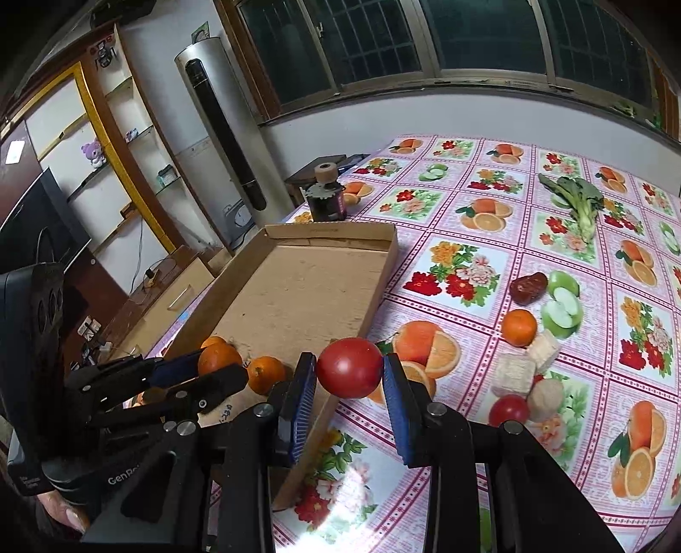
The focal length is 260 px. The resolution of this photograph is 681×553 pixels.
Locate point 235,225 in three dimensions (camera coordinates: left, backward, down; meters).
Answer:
(0.992, -2.130, -0.597)

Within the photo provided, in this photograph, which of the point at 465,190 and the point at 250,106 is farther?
the point at 250,106

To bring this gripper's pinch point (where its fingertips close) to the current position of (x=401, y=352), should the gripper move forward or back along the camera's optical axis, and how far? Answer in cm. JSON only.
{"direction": "forward", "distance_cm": 9.6}

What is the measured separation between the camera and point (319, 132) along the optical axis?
1.554 metres

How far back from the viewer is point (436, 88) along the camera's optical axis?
0.932 m

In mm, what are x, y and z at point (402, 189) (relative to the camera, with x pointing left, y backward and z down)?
(-97, -428, -182)

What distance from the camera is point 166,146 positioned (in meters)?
1.287

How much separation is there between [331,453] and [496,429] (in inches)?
5.96

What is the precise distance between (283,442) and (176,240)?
7.031 feet

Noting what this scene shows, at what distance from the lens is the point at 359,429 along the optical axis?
18.7 centimetres

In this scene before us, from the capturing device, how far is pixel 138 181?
1286 mm

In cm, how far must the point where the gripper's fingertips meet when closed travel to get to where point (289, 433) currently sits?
6.2

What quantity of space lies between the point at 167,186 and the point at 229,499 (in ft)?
6.989

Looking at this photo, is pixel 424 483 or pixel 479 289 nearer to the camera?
pixel 424 483

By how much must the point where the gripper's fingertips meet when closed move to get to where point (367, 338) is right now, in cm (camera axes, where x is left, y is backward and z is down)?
(-1.8, -11.7, 0.7)

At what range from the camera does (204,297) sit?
298mm

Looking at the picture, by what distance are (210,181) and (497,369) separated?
7.431 ft

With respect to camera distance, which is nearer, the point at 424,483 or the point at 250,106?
the point at 424,483

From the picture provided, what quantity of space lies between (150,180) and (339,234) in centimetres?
194.9

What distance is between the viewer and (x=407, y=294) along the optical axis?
0.269 meters

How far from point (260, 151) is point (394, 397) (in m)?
2.049

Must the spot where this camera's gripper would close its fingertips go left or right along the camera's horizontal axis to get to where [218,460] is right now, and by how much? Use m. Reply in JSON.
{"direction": "left", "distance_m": 0.041}

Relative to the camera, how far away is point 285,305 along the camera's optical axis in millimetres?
298

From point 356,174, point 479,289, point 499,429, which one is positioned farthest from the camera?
point 356,174

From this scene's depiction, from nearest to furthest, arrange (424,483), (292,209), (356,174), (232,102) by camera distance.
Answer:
(424,483) < (356,174) < (232,102) < (292,209)

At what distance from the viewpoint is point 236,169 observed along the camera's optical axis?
1.623 meters

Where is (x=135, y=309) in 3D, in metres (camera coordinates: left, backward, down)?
(1.470, -1.387, 0.112)
